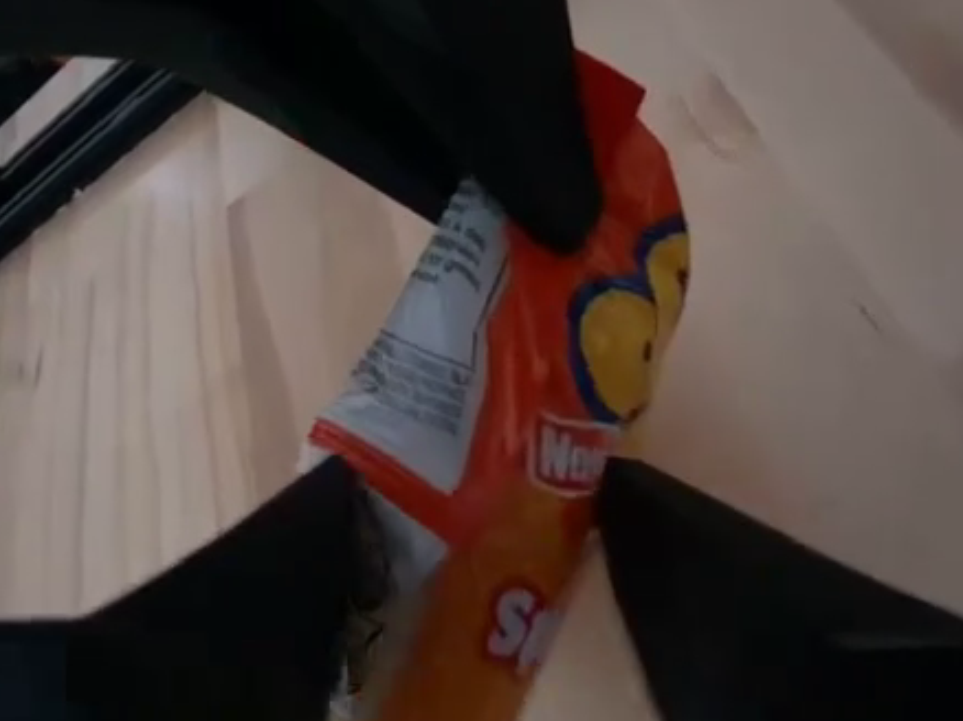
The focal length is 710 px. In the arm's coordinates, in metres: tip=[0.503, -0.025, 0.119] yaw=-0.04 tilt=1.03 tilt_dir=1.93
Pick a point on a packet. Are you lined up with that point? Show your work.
Packet: at (561, 381)
Spot straight below the gripper: (489, 489)
Offset right in the picture: about 0.019 m
Offset up in the picture: about 0.006 m
Picture right, in the arm's axes = (cos(yaw), sin(yaw)) = (cos(-0.04), sin(-0.04)) = (0.999, -0.040)
Picture up, in the arm's axes = (-sin(yaw), cos(yaw)) = (0.040, 0.999)
Move = offset right * picture right + offset up * picture up = 0.019 * (0.999, -0.040) + 0.006 * (0.040, 0.999) = (0.019, 0.005) m
Target = tip + move = (0.503, -0.025) + (0.019, 0.005) = (0.522, -0.020) m
Length of the move = sqrt(0.019^2 + 0.005^2) = 0.01965 m
Lined up (within 0.02 m)? 0.01965 < 0.02, so yes
